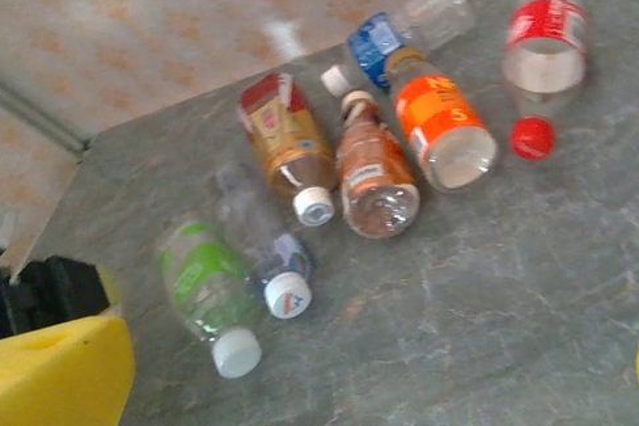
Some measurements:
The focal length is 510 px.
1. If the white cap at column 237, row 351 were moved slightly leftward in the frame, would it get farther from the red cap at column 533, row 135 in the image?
yes
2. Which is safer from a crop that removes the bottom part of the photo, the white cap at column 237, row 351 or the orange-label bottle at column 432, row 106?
the orange-label bottle
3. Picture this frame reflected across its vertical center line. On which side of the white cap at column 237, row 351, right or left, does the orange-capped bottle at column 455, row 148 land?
left
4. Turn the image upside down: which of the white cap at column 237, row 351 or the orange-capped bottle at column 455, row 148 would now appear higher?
the white cap
